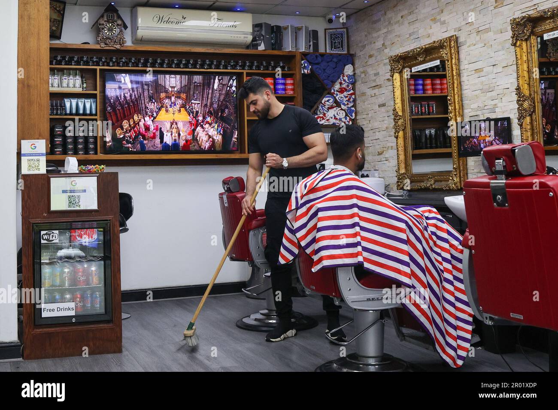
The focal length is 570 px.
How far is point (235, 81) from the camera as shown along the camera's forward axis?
535cm

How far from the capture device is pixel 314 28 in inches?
225

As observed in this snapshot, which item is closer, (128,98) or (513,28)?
(513,28)

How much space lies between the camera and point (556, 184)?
1.71 meters

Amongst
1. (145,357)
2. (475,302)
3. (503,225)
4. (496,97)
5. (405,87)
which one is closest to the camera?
(503,225)

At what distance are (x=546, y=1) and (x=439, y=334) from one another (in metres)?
2.35

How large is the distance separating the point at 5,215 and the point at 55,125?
1752 millimetres

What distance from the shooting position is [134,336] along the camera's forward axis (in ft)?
12.4

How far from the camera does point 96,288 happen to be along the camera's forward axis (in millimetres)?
3443

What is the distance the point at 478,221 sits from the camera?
200 centimetres

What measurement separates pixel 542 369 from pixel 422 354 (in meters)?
0.61

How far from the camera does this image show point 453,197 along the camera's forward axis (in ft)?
9.34

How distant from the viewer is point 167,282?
5.24 metres

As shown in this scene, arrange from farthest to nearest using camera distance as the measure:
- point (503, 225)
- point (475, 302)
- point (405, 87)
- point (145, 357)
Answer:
1. point (405, 87)
2. point (145, 357)
3. point (475, 302)
4. point (503, 225)

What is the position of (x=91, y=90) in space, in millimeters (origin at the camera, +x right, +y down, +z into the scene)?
(-1653, -1011, 4996)

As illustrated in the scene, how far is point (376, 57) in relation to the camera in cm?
530

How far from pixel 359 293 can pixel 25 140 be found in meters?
2.12

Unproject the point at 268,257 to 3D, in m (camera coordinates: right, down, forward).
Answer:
(-0.06, 0.33, 3.56)

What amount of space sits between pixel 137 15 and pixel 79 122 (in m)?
1.07

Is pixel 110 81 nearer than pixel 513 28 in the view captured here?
No

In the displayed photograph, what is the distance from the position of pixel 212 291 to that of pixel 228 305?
1.90ft

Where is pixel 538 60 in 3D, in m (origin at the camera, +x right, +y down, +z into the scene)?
(1.67, -0.93, 3.65)

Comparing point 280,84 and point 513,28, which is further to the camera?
point 280,84
